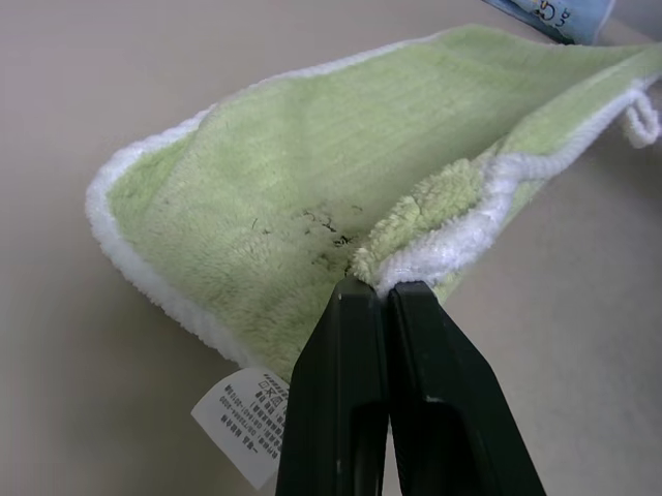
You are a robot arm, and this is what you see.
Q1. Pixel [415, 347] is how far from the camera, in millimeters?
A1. Close to 66 mm.

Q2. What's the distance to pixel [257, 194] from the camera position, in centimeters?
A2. Around 15.1 cm.

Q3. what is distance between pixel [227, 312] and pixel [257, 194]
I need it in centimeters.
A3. 5.2 cm

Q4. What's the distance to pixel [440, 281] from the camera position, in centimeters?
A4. 9.0 cm or so.

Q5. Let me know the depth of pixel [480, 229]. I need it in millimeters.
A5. The depth is 95 mm.

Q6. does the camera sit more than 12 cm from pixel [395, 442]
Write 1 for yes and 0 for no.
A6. 0

